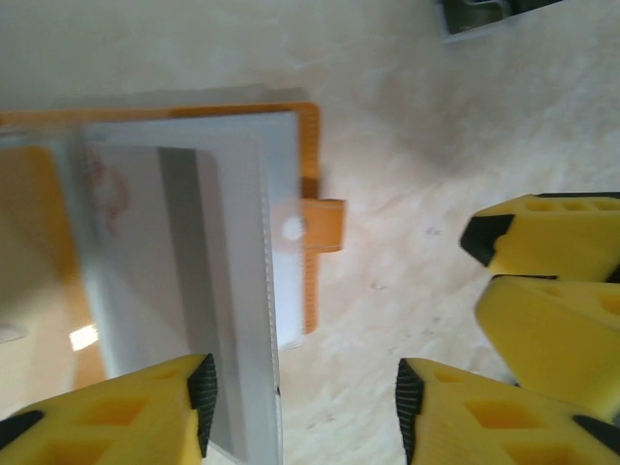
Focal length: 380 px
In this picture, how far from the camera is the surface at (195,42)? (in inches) 4.7
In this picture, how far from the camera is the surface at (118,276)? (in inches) 4.5
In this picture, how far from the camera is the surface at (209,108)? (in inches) 5.0
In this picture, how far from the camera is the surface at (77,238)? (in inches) 4.2
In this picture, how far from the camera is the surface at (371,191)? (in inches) 7.4
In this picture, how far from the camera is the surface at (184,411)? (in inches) 2.8
